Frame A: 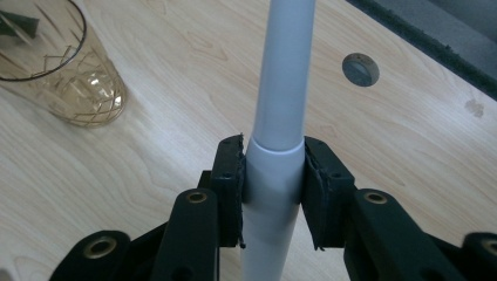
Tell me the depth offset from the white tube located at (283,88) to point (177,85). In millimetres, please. 210
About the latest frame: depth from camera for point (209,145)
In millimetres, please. 268
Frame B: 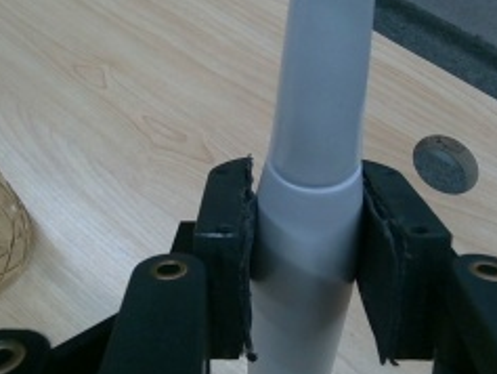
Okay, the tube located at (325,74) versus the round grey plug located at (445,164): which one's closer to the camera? tube
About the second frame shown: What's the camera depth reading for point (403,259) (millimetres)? 74
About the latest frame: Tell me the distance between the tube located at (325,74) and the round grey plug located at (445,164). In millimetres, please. 291
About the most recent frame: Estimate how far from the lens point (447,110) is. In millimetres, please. 351
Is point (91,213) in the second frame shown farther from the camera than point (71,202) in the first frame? yes
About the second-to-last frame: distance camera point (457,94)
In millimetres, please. 326
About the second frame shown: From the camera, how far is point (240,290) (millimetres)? 78
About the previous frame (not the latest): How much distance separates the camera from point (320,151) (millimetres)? 91
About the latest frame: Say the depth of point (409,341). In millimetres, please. 79
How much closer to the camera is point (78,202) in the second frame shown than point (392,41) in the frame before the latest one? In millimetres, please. 52
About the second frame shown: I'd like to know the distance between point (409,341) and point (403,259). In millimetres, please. 15
